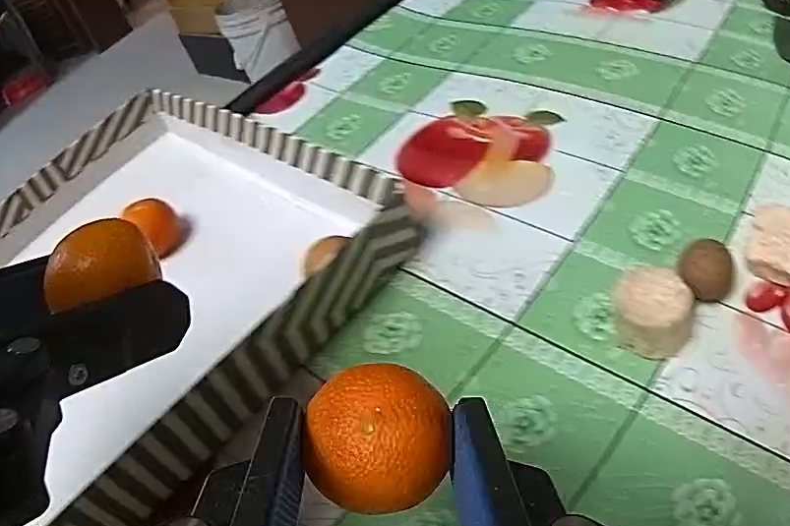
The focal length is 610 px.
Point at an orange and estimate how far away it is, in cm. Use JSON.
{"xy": [374, 450], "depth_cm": 10.8}
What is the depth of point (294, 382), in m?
0.237
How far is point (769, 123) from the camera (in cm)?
24.9
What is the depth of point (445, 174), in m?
0.298
